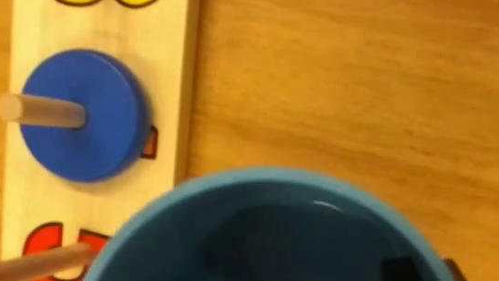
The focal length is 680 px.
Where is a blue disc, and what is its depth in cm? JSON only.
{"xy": [87, 152], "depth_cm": 19.8}
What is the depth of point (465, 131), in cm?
20.2
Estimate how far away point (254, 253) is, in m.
0.188
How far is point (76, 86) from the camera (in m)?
0.196
